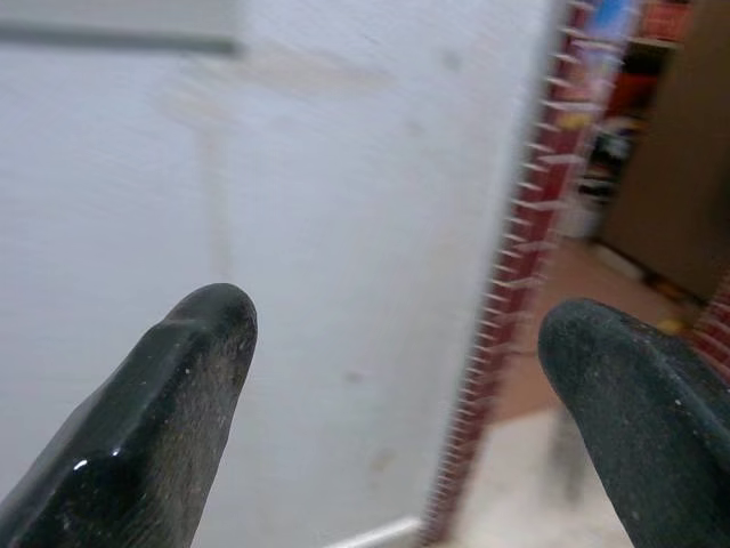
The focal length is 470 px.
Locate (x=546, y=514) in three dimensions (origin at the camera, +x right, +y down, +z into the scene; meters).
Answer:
(0.399, 0.546, 1.039)

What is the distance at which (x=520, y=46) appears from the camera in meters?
0.350

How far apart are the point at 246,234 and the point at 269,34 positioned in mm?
145

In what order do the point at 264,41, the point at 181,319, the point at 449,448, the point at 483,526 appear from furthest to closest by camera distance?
1. the point at 483,526
2. the point at 449,448
3. the point at 264,41
4. the point at 181,319

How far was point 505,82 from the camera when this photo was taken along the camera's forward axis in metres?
0.364

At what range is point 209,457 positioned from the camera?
80mm

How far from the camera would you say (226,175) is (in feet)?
1.076

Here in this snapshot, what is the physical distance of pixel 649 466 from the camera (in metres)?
0.069

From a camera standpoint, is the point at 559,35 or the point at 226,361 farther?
the point at 559,35

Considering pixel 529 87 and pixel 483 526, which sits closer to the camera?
pixel 529 87

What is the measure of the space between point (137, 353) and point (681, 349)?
0.084 m

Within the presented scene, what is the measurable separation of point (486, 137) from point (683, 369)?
34.9 cm

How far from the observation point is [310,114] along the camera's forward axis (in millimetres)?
327

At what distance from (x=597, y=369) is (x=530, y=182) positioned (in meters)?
0.353

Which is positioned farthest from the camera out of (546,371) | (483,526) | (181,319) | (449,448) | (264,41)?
(483,526)

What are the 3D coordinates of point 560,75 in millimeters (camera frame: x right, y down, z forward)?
(147, -153, 354)

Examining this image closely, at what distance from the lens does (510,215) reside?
1.418 feet

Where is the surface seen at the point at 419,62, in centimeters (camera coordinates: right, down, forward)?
(3.5, -15.4, 33.5)

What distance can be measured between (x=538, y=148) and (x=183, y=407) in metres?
0.386

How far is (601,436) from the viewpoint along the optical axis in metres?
0.083

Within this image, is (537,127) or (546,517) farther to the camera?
(546,517)

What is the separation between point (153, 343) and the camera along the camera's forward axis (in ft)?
0.232

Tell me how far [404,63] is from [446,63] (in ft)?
0.112
